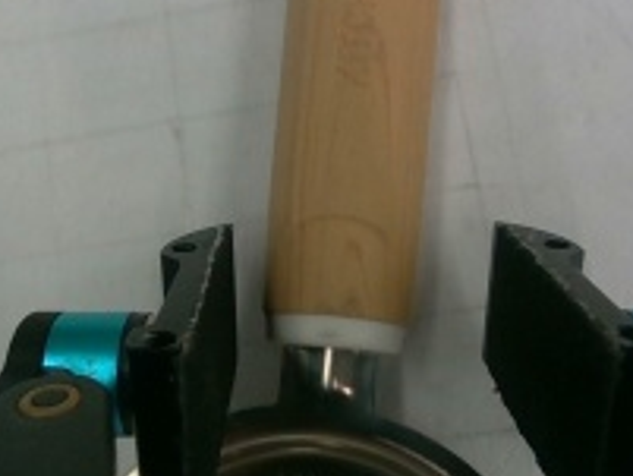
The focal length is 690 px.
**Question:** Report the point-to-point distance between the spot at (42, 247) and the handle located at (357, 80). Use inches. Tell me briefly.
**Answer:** Close to 2.4 inches.

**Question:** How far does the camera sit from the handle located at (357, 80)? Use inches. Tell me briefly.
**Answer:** Estimated at 3.9 inches.

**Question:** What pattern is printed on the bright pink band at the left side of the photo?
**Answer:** The band is teal, not pink, and appears plain.

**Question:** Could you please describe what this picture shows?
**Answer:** The picture shows a wooden handle with a white collar joined to a shiny metal neck and a dark rounded part, lying on a pale surface between two black gripper jaws.

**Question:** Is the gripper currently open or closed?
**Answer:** It is open.

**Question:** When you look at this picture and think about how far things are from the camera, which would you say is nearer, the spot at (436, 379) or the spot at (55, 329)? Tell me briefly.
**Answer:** The spot at (55, 329), I think.

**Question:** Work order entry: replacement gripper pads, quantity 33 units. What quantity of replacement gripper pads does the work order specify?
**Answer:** The work order specifies 33 units.

